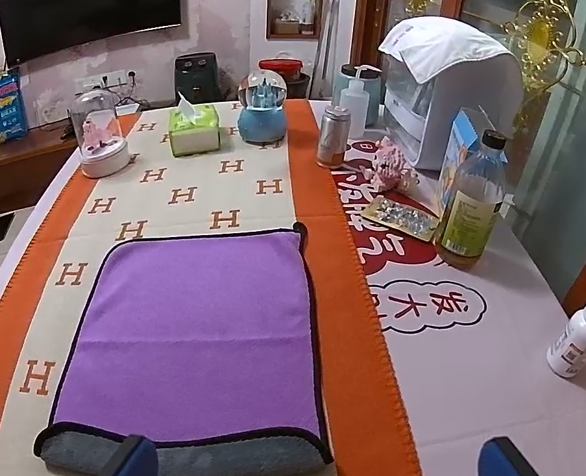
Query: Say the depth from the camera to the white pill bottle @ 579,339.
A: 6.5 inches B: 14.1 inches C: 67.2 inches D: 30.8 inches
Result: B
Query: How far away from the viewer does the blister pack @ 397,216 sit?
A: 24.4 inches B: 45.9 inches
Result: A
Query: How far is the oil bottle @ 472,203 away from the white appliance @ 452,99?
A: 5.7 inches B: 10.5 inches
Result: B
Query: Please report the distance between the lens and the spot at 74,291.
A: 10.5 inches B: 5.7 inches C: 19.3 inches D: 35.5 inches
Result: C
